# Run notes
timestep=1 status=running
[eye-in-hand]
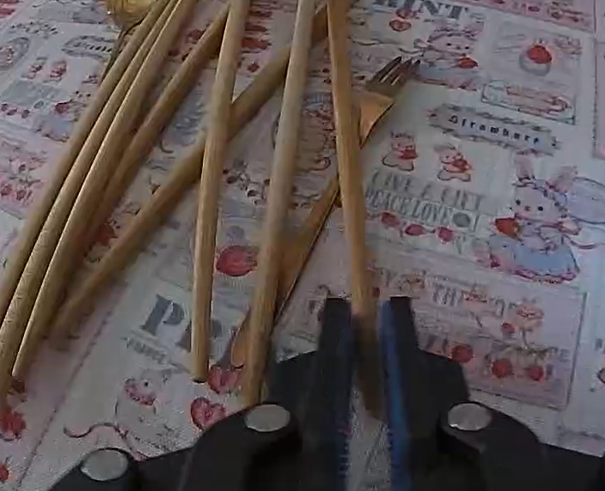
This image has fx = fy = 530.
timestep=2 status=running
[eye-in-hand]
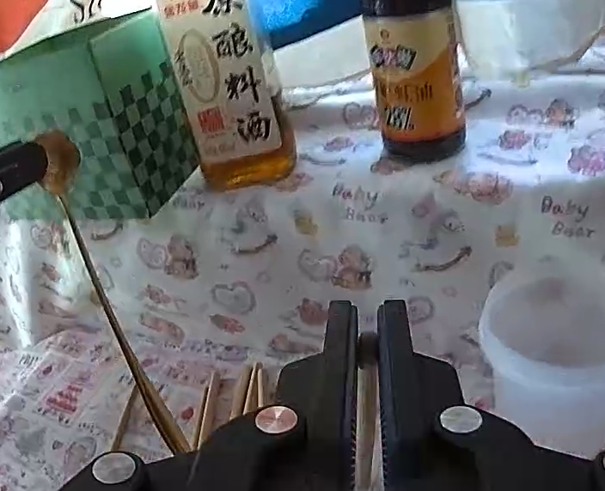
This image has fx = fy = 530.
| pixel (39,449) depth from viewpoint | 38cm |
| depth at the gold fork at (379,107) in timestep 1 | 18cm |
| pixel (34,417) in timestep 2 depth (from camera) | 42cm |
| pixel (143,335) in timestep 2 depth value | 49cm |
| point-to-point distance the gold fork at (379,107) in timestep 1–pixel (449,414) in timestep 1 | 12cm |
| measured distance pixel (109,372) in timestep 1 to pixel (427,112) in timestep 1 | 13cm |
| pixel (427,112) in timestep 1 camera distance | 17cm |
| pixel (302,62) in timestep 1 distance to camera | 19cm |
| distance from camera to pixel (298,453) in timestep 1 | 7cm |
